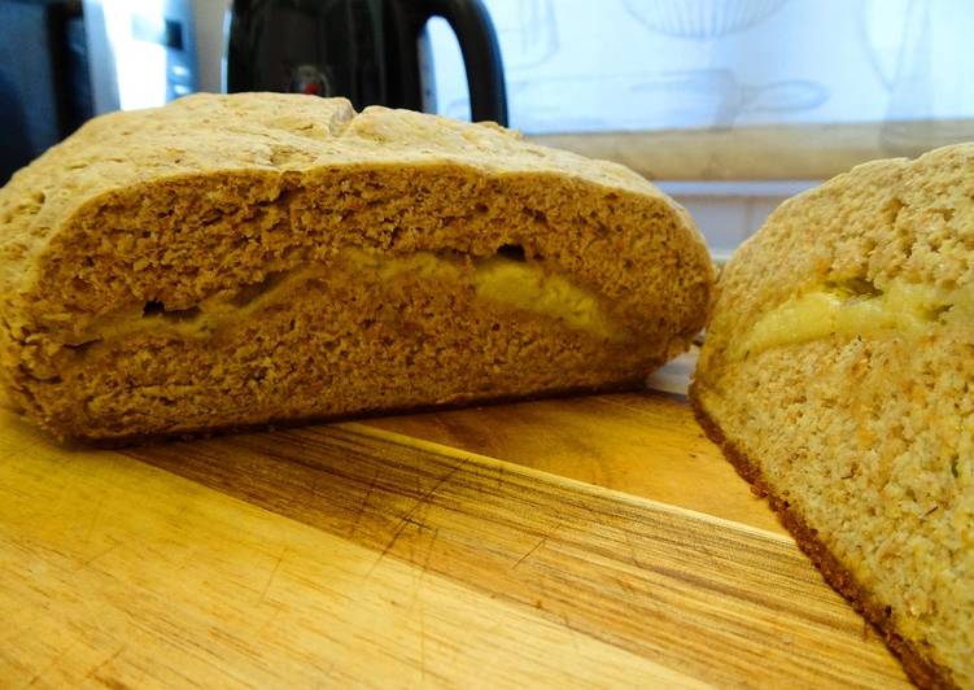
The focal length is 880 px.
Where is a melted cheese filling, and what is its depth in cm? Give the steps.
Position in the image: (383, 269)
Endpoints: (75, 343), (589, 292)
Apparent size = √((589 - 75)² + (343 - 292)²) = 517 px
Physical size ≈ 13.0 cm
Distance = focal length × physical size / apparent size = 880 × 13.0 / 517 = 22.1 cm
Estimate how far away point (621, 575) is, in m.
0.169
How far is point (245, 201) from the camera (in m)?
0.197
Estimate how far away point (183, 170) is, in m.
0.192
